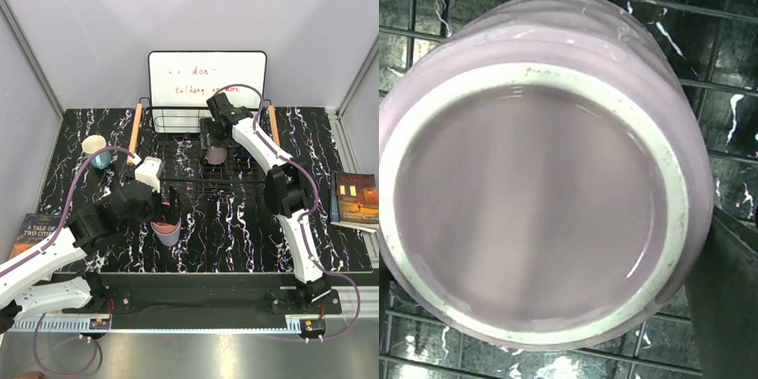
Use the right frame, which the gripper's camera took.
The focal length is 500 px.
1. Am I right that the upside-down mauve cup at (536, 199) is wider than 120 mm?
No.
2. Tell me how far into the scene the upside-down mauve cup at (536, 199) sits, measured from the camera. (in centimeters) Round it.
11
